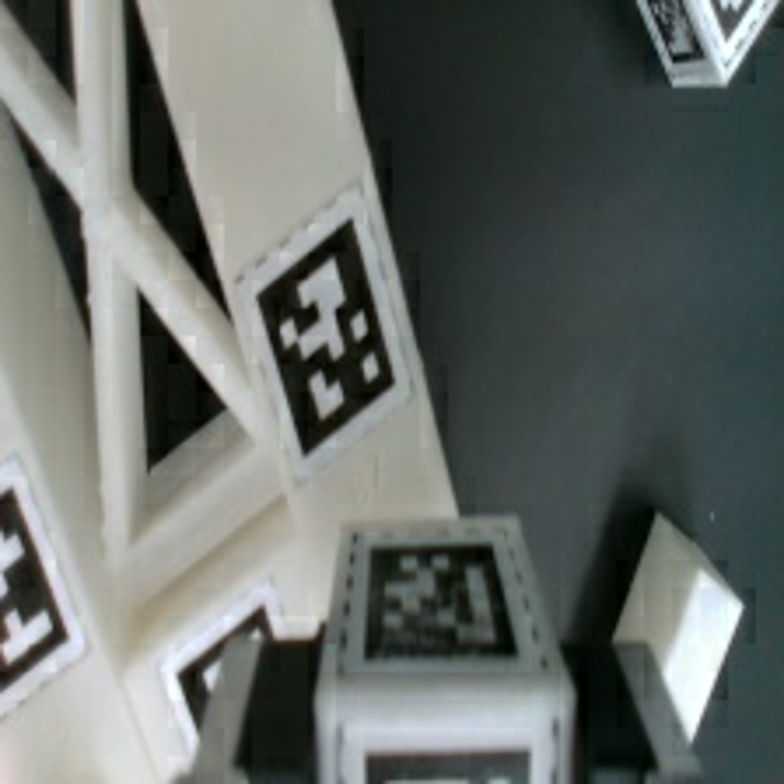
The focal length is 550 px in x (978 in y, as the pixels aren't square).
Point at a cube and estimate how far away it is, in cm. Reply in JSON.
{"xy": [680, 607], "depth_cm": 20.0}
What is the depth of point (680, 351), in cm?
21.5
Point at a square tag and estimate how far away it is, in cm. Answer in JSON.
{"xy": [323, 337], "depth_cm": 10.3}
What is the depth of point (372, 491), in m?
0.108
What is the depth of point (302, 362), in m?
0.103
